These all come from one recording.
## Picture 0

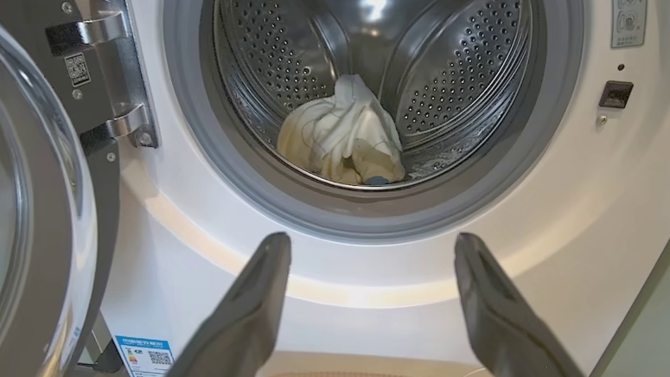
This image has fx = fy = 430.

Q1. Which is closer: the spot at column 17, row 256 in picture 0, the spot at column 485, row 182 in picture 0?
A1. the spot at column 17, row 256 in picture 0

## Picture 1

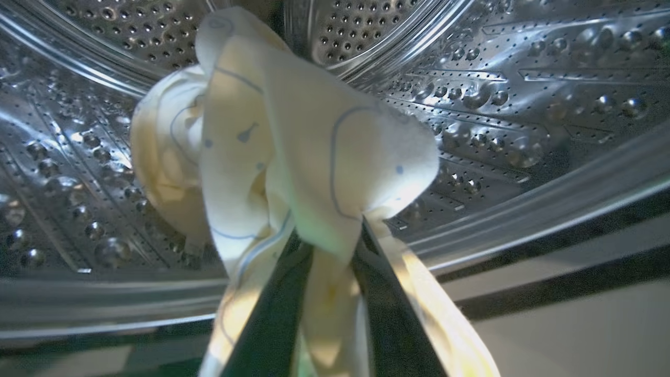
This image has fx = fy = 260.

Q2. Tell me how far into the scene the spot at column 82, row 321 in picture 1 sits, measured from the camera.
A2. 110 mm

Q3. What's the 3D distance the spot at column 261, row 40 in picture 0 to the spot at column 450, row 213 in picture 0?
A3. 251 mm

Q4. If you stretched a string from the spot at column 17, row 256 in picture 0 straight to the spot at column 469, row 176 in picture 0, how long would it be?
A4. 363 mm

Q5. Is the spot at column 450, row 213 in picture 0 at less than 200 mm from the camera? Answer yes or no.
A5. no

